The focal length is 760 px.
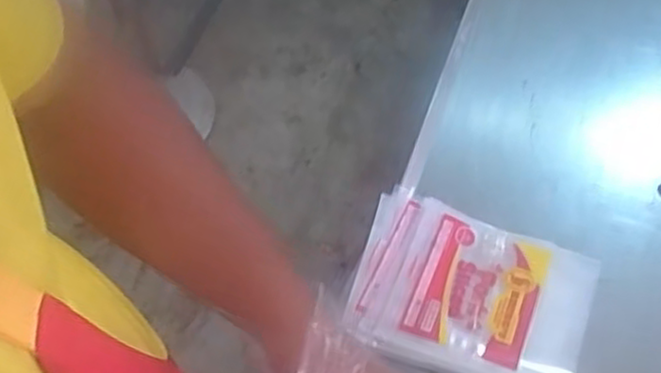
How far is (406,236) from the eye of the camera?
2.402ft

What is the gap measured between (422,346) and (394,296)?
2.22 inches

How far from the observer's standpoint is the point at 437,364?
66.7 centimetres

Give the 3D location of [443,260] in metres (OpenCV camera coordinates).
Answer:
(0.109, 0.071, 0.724)

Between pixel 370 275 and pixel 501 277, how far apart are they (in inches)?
4.91

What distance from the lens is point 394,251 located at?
2.386 ft

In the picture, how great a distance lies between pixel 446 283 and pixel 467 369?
88mm

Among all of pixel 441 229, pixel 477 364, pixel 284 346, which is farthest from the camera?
pixel 441 229

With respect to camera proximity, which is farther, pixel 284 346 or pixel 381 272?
pixel 381 272

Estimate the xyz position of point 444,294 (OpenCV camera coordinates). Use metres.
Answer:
(0.108, 0.102, 0.708)

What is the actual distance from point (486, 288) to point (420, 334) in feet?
0.265

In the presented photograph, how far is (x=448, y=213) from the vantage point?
2.438 feet

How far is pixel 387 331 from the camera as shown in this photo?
687 mm

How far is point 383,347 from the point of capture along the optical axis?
67.9 cm

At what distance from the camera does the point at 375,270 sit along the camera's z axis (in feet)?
2.357

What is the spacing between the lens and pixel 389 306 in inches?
27.63

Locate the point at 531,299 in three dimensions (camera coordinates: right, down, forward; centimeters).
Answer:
(18.8, 10.6, 69.6)

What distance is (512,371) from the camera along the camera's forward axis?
650mm

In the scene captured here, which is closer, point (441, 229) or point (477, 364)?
point (477, 364)

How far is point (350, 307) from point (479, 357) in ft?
0.410

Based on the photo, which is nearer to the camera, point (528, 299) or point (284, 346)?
point (284, 346)

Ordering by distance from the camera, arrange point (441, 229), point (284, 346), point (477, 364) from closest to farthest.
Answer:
point (284, 346) < point (477, 364) < point (441, 229)

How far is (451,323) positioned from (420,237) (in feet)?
0.297
